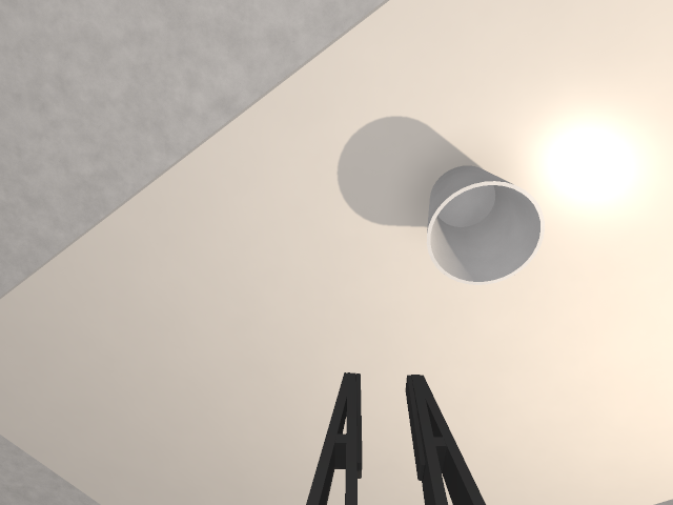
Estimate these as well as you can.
[request] distance from pixel 263,78 to pixel 27,451 in centimeters?
[reply] 97.2
[request] Estimate depth: pixel 263,78. [centimeters]
[reply] 119.3
[request] Find the depth of pixel 27,451. [centimeters]
[reply] 62.7
